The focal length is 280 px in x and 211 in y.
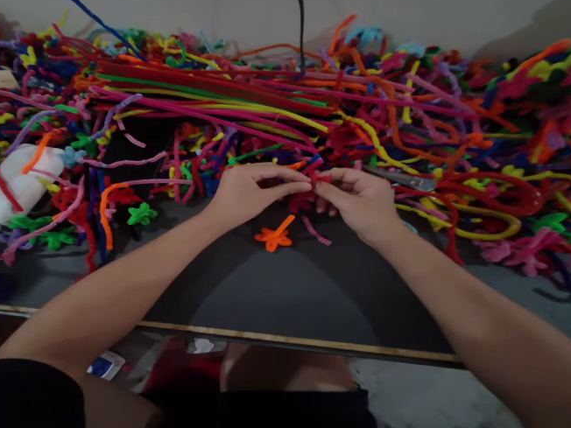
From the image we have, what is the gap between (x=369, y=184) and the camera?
1.083 ft

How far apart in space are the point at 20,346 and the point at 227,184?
0.853ft

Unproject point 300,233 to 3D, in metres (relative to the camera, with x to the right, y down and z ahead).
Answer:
(0.016, 0.032, 0.345)

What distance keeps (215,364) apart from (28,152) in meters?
0.521

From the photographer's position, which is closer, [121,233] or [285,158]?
[121,233]

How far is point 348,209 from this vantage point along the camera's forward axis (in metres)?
0.321

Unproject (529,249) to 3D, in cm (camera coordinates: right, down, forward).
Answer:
(26.0, 5.6, 37.1)

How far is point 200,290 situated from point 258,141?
0.905 ft

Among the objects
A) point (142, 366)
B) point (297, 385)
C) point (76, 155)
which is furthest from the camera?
point (142, 366)

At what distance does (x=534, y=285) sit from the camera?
36.6 centimetres

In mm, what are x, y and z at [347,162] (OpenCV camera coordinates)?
(81, -93, 423)

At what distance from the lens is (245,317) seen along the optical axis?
0.273 m

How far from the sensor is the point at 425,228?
39.4 centimetres

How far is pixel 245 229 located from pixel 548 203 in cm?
38.8

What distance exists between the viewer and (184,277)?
28.7 cm

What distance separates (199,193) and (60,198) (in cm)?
16.7

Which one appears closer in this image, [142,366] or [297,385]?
[297,385]

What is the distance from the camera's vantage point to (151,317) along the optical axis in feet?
0.826

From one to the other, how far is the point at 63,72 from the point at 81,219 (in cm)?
37.0

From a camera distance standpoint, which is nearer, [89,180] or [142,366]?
[89,180]

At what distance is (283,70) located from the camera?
0.459 meters

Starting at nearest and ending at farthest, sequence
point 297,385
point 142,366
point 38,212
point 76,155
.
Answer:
point 38,212 → point 76,155 → point 297,385 → point 142,366

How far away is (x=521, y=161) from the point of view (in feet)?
1.398
